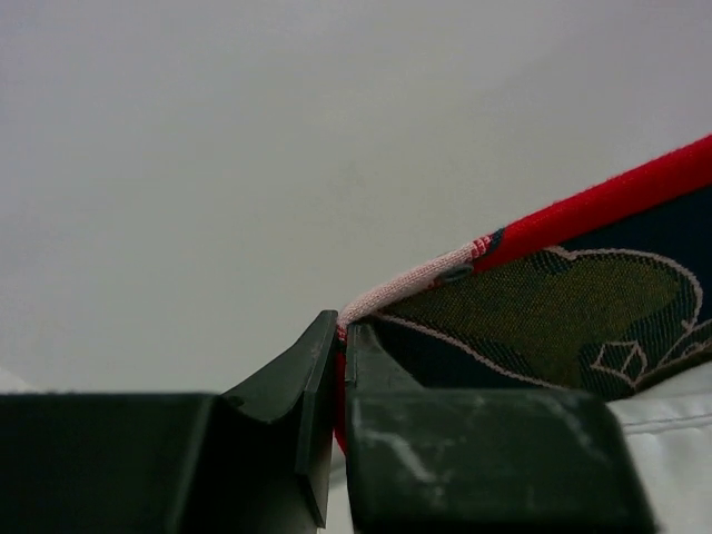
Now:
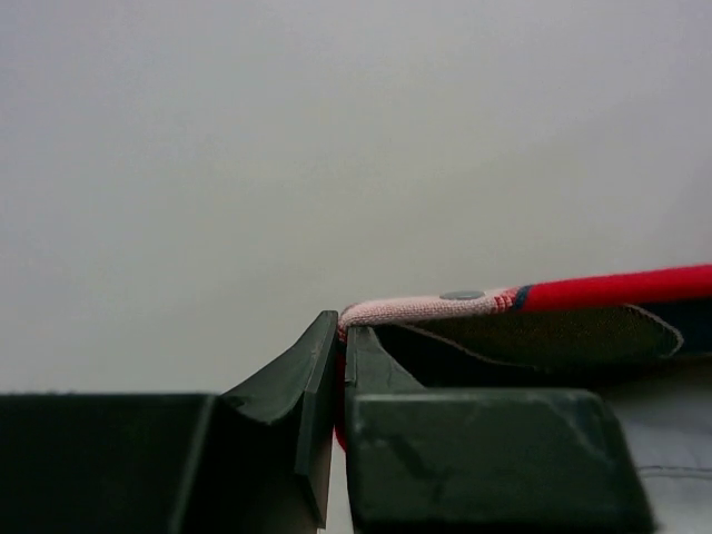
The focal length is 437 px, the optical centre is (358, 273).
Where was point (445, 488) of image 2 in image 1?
on the gripper
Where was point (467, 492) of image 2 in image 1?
on the gripper
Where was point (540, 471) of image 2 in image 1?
on the gripper
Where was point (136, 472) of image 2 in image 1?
on the gripper
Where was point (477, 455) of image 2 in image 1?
on the gripper
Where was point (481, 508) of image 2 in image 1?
on the gripper
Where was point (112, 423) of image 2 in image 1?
on the gripper
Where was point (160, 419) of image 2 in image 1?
on the gripper
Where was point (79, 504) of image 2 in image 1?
on the gripper
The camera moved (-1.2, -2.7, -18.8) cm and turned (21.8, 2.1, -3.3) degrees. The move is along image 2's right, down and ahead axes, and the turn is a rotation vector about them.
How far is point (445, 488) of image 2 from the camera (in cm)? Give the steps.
In image 1: it moves with the camera, so can't triangulate
Estimated depth ~ 3.0 cm
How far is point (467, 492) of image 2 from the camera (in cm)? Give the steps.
In image 1: it moves with the camera, so can't triangulate
Estimated depth ~ 3.1 cm
